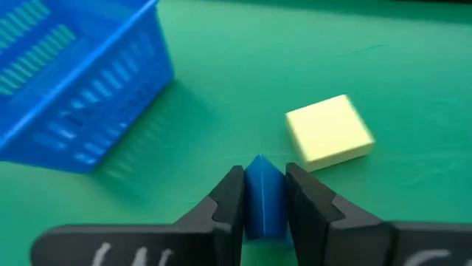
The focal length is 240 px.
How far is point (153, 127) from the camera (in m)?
0.164
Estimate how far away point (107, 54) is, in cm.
12.2
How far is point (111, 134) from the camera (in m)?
0.153
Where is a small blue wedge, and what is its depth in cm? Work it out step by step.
Pixel: (263, 193)
Endpoints: (267, 159), (268, 239)
Span in pixels = √((268 - 267)² + (239 - 159)²) = 80 px
Actual span ≈ 2.8 cm
Depth = focal length × actual span / span in pixels = 240 × 2.8 / 80 = 8.4 cm
